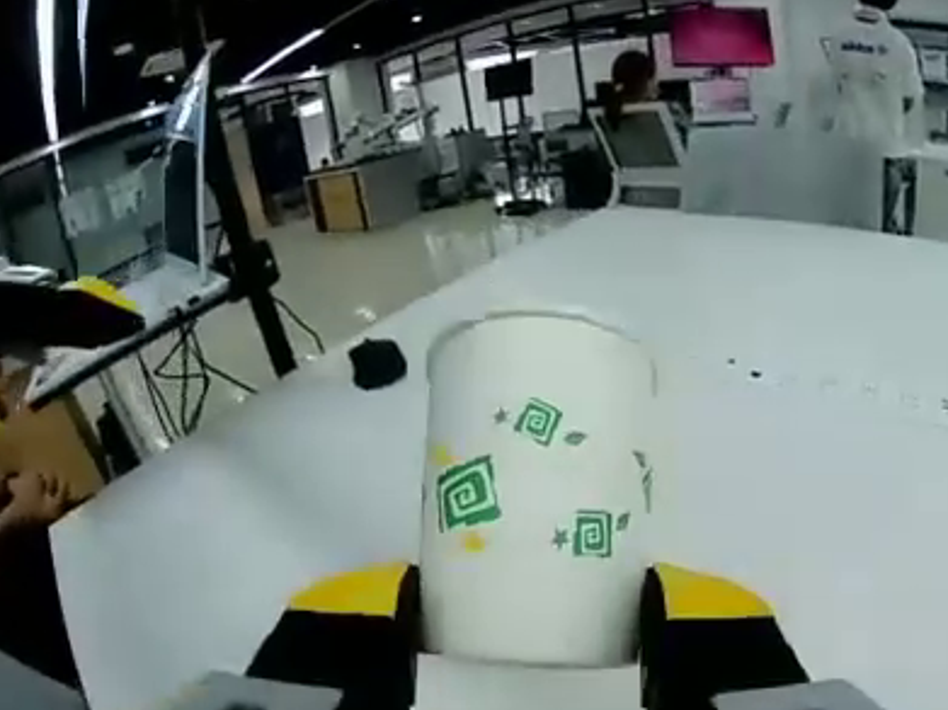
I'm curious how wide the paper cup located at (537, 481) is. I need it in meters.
About 0.052 m, judging by the image.

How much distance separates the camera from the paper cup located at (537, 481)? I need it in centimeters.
Approximately 9.9 cm.

